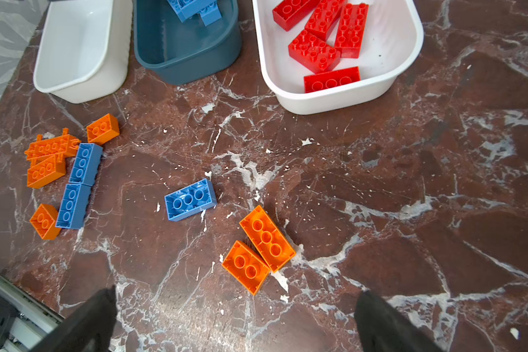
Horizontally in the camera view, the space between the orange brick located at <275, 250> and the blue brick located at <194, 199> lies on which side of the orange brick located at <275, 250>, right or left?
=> Left.
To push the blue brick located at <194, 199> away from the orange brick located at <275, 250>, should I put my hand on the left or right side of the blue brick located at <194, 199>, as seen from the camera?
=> Right.
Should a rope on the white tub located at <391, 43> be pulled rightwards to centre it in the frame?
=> No.
